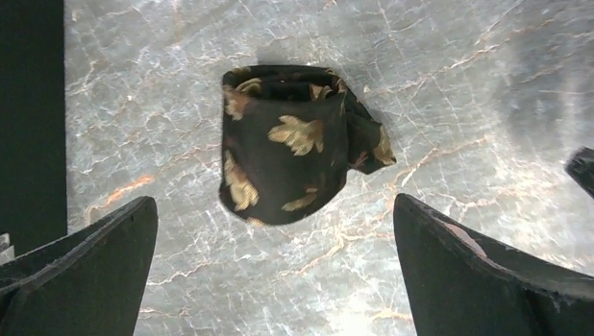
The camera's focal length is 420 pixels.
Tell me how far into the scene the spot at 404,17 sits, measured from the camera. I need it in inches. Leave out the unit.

9.5

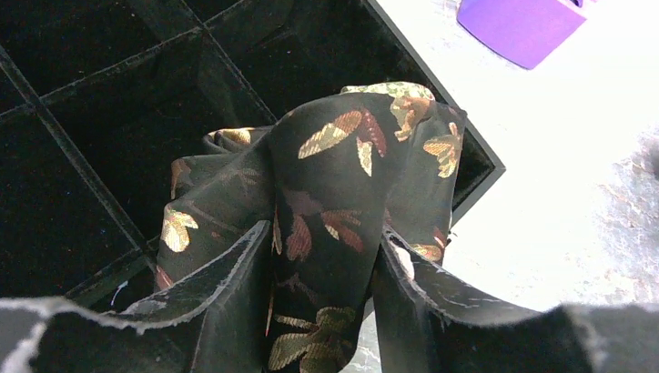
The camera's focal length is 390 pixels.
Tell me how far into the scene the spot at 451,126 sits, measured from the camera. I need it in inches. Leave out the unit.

5.6

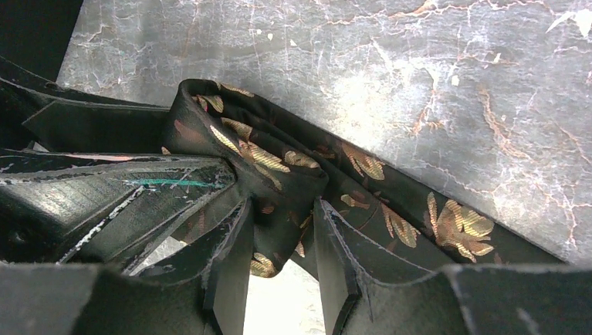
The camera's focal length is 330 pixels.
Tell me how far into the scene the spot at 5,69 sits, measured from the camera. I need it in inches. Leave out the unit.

5.7

